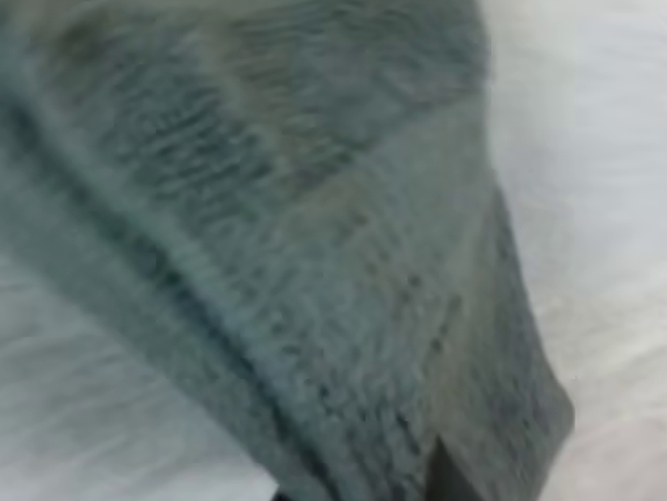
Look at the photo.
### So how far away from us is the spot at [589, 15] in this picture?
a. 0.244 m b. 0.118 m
a

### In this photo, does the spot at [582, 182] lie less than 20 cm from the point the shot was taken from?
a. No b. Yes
a

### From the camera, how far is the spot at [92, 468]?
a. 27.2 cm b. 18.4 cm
b

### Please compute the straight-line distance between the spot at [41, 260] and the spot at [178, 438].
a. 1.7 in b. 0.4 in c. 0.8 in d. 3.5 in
d

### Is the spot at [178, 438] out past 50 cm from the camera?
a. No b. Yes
a

